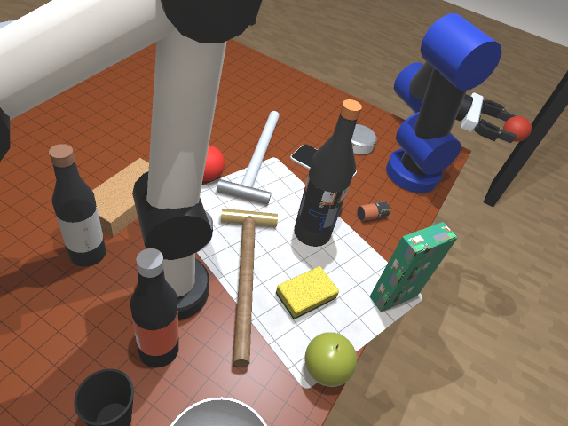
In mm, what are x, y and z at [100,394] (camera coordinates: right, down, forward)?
(-243, 241, 588)

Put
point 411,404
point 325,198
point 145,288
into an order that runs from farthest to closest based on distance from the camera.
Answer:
point 411,404
point 325,198
point 145,288

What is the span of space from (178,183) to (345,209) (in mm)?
500

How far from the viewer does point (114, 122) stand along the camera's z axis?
1034 millimetres

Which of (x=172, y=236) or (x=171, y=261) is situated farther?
(x=171, y=261)

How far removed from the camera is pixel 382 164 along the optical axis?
1.084 metres

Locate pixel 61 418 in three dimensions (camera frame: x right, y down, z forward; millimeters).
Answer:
(-299, 276, 597)

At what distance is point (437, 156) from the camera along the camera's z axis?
962 millimetres

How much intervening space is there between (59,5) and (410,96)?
89.9cm

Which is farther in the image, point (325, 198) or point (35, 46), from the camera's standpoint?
point (325, 198)

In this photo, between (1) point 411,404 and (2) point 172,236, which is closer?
(2) point 172,236

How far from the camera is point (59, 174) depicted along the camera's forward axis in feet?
2.055

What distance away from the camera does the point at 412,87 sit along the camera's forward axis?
3.526 feet

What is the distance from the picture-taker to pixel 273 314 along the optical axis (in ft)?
2.474

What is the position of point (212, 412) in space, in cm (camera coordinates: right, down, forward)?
(-9.9, 27.5, 61.2)

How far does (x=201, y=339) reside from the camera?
2.311ft

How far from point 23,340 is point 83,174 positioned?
0.365 m

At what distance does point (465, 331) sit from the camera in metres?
1.854

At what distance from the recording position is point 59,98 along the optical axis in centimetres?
106.0

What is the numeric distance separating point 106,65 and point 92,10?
1.98 inches

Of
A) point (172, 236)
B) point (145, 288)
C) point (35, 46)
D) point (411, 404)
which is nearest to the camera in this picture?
point (35, 46)

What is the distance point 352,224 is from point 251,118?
402mm

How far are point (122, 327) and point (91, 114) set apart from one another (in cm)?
57.1
